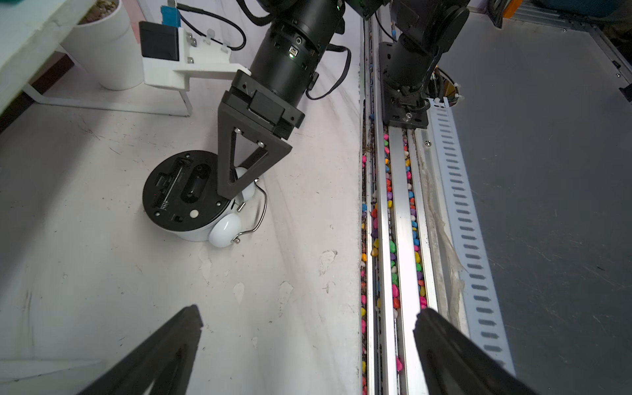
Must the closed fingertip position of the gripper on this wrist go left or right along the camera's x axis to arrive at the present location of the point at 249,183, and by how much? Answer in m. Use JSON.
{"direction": "left", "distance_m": 0.060}

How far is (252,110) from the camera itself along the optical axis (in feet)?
0.611

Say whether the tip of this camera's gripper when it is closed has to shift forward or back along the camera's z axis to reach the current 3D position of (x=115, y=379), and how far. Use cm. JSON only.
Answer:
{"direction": "back", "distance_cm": 3.7}

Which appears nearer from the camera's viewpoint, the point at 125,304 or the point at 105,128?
the point at 125,304

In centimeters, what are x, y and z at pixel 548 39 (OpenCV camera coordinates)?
(55.6, -33.9, 51.8)

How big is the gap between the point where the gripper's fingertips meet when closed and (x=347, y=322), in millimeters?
154

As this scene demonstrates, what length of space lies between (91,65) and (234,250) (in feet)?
0.991

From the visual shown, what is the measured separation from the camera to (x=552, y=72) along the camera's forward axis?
46.0 centimetres

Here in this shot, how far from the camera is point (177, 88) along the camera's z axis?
19.7 centimetres

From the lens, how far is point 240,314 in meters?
0.220

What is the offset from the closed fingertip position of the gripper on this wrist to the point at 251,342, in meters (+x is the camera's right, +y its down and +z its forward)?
(-0.056, 0.081, 0.115)

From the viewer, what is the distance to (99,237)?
23.8 cm

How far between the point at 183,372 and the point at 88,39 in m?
0.367

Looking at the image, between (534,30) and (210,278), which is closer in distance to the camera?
(210,278)

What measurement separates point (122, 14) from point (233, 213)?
279 mm

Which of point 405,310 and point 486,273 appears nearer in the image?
point 405,310

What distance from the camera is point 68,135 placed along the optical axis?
0.289 metres

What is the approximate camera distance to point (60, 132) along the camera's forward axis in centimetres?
29.0

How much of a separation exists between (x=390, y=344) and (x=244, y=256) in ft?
0.570

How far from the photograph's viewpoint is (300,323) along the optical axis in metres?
0.221

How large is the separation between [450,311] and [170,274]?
29.8 centimetres

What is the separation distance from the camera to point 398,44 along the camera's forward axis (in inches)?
13.50

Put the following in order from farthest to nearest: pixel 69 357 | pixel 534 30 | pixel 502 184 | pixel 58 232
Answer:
1. pixel 534 30
2. pixel 502 184
3. pixel 58 232
4. pixel 69 357

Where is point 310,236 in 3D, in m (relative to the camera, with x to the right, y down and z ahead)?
(-0.001, 0.046, 0.261)

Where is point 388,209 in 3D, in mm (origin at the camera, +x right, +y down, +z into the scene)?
(104, 19, 297)

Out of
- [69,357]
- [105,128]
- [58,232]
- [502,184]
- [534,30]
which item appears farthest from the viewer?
[534,30]

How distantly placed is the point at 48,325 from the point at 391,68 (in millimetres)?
512
